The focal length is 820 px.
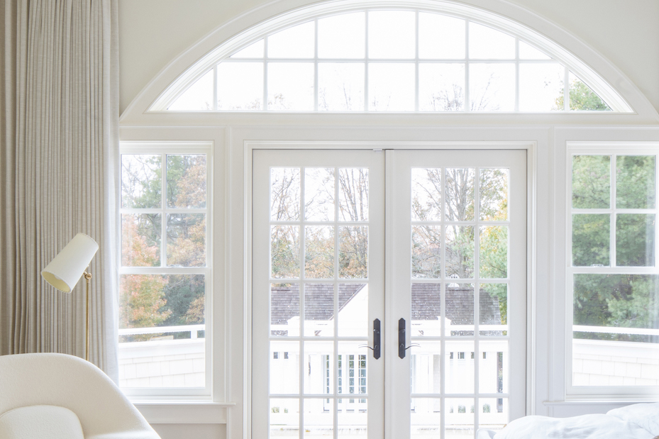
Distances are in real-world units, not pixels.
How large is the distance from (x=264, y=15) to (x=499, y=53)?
130 centimetres

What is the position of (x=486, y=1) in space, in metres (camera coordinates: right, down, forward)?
(0.86, -1.17, 4.55)

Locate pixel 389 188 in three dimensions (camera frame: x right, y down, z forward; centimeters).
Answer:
(34, -17, 459)

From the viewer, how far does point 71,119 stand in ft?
14.8

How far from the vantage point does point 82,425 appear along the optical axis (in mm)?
3973

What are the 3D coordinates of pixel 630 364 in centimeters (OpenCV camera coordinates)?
(169, 81, 443)

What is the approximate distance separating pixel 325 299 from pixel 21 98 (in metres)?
1.90

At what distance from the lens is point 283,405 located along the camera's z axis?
4.57m

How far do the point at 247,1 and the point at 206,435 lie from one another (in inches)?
93.1

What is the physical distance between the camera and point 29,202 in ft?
14.7

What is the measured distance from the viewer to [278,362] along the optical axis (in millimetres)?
4593

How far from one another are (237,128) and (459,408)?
1968 millimetres

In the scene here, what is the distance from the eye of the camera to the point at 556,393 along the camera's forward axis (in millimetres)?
4372

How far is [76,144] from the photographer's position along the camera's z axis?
450cm

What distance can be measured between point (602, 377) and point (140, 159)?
2848 millimetres

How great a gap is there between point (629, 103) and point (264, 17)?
2.03m

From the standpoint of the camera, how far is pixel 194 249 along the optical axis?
4.62m

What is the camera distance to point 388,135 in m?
4.53
